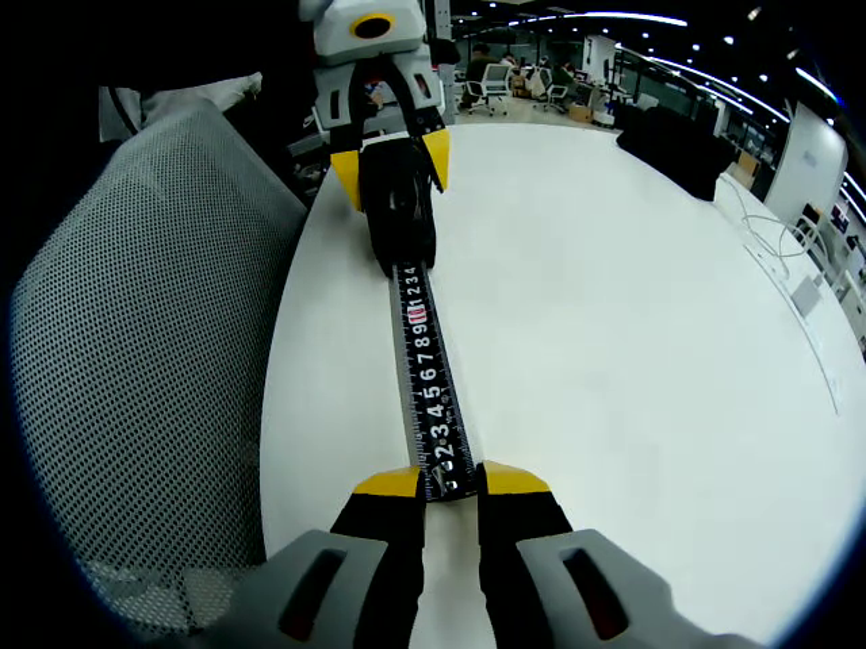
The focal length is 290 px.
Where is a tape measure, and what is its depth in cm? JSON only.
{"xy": [443, 456], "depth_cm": 12.0}
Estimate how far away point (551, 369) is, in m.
0.152
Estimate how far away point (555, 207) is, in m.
0.252
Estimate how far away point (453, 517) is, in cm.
11.2
